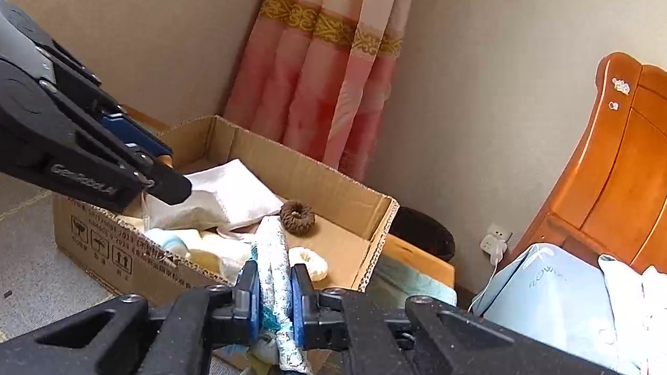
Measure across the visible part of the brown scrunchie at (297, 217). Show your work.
Physical size ~ 4.1 cm
Edge pixels: (280, 210), (313, 226)
Size in pixels = sqrt((313 - 280)**2 + (226 - 210)**2) = 37 px
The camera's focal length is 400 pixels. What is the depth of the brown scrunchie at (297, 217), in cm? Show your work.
Distance from the camera = focal length * physical size / size in pixels = 400 * 4.1 / 37 = 44.3 cm
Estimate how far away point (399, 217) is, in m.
1.225
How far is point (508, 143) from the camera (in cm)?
106.9
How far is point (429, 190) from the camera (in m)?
1.224
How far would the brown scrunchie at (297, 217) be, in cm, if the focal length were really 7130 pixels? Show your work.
Distance from the camera = focal length * physical size / size in pixels = 7130 * 4.1 / 37 = 790.1 cm
